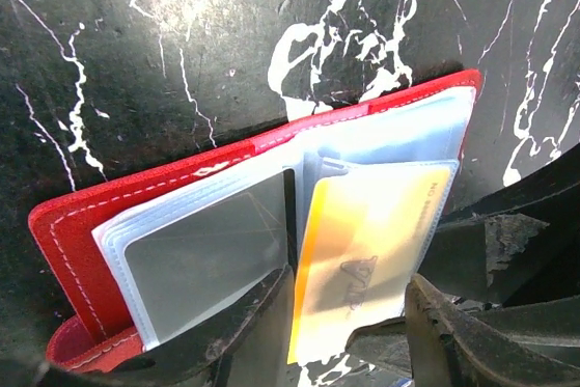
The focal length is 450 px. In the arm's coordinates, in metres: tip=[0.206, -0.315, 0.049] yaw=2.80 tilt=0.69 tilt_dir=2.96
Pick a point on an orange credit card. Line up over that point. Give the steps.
Orange credit card: pixel (362, 247)
Spot straight below the gripper: (326, 258)
Error right in the image ≈ 0.012 m
Error up in the image ≈ 0.001 m
Image right, in the arm's axes = (cos(yaw), sin(yaw)) = (cos(2.80), sin(2.80)) = (-0.942, 0.335)
Image up, in the arm's axes = (-sin(yaw), cos(yaw)) = (-0.335, -0.942)
Move = error right × image right + error up × image up = 0.012 × (-0.942, 0.335) + 0.001 × (-0.335, -0.942) = (-0.012, 0.003) m
New position = tip + move = (0.206, -0.315) + (-0.012, 0.003) = (0.194, -0.312) m
Distance to move = √((-0.012)² + 0.003²) = 0.012 m
Lined up before the move (within 0.02 m)? 0.012 < 0.02, so yes
